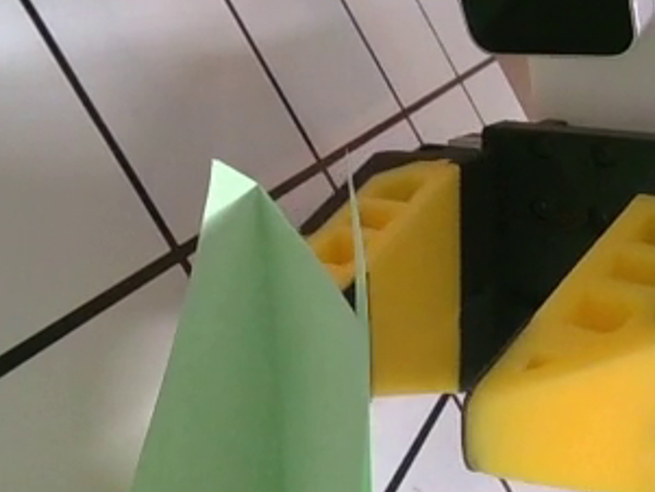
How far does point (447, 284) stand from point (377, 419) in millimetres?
103

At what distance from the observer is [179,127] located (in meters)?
0.264

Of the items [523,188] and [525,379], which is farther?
[523,188]

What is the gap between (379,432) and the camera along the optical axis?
28.4cm

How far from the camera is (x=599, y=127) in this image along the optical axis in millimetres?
201

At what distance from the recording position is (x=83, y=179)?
0.222 meters

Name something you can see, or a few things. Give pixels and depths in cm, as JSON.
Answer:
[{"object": "paper", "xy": [242, 429], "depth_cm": 14.9}]

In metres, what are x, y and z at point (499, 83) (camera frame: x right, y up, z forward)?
(0.111, 0.103, 0.559)

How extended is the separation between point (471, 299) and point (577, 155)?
0.136ft

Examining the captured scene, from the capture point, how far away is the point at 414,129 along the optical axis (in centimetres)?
41.3

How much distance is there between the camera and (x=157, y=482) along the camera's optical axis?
0.469 ft

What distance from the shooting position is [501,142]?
20.7 cm

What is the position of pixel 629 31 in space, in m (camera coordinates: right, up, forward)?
(0.061, 0.043, 0.173)

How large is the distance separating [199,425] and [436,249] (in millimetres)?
71

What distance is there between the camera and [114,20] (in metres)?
0.260

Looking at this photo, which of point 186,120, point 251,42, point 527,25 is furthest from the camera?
point 251,42

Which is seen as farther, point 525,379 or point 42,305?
point 42,305

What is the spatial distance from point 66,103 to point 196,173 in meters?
0.046
